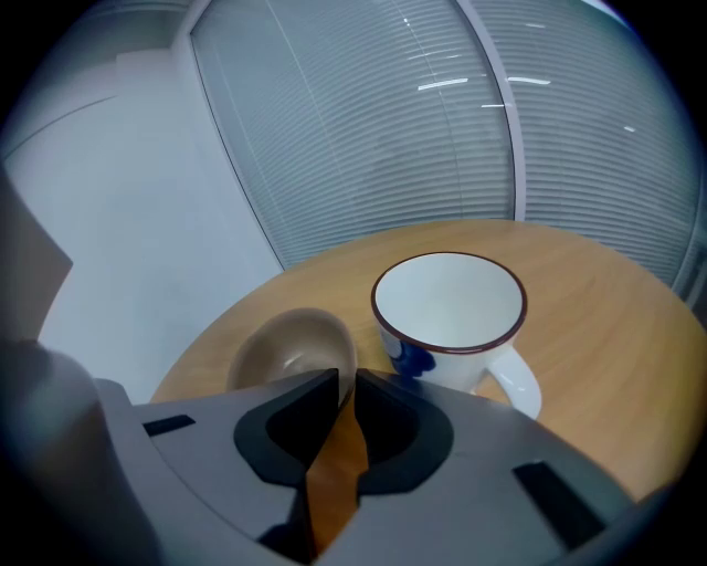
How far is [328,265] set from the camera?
38.2 cm

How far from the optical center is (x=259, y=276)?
818mm

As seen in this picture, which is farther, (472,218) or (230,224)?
(230,224)

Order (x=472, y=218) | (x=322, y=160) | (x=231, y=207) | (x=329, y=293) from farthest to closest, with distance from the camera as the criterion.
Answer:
(x=231, y=207), (x=322, y=160), (x=472, y=218), (x=329, y=293)

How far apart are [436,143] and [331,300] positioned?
482 millimetres

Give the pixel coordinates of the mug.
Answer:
(447, 304)

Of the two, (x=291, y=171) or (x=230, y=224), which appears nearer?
(x=291, y=171)

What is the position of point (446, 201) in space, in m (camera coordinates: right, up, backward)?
(0.272, 0.243, -0.422)

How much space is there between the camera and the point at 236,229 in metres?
0.709

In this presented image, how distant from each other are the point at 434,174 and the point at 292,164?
50.5 cm

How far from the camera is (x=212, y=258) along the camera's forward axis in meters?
0.663

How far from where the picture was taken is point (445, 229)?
0.360 meters

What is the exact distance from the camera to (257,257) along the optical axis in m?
0.800

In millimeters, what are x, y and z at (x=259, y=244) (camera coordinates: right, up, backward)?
(-497, 209, -794)

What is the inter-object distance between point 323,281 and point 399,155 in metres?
0.417

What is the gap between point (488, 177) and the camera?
0.328 meters

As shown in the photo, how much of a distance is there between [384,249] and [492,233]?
0.764ft

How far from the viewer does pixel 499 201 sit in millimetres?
349
